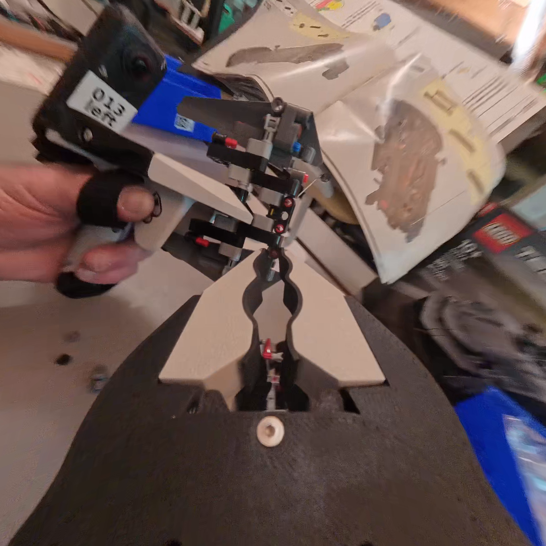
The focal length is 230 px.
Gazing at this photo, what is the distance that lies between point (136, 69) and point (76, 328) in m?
0.225

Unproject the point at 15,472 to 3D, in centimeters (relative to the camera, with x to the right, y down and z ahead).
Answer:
(-16.6, 12.8, 14.7)

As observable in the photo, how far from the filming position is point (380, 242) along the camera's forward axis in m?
0.278

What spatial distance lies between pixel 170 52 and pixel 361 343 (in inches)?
154.02

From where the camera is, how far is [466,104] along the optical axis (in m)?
0.299

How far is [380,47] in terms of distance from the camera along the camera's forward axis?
12.39 inches

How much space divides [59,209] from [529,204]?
6.420 m

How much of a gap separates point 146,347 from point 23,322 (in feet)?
0.705

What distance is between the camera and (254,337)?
3.00 inches

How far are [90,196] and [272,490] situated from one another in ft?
0.523

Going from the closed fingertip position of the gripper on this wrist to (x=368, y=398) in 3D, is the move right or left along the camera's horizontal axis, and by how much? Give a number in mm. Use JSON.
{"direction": "right", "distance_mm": 24}

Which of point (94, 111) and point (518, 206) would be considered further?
point (518, 206)

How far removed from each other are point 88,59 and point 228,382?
230 millimetres

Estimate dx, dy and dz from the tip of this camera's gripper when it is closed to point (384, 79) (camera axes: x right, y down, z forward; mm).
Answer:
(142, -232, 140)

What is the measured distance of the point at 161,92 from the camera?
0.473 m

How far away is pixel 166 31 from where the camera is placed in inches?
114.82

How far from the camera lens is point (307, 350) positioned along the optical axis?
7.2 cm

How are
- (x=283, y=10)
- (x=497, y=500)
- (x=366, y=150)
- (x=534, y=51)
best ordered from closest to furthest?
(x=497, y=500) < (x=366, y=150) < (x=283, y=10) < (x=534, y=51)

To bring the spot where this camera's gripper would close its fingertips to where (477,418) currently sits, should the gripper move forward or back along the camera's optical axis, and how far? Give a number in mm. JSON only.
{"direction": "forward", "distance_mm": 141}

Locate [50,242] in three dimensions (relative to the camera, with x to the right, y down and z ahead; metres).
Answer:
(-0.157, -0.022, 0.162)

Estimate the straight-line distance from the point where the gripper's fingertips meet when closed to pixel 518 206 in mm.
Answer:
6333

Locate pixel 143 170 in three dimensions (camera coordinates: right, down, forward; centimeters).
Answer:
(-7.4, -5.9, 13.1)

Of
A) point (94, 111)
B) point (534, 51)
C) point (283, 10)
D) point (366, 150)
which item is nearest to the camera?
point (94, 111)

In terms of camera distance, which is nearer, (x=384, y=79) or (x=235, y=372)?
(x=235, y=372)

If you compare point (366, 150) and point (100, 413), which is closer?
point (100, 413)

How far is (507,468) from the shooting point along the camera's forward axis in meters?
0.234

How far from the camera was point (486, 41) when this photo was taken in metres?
0.322
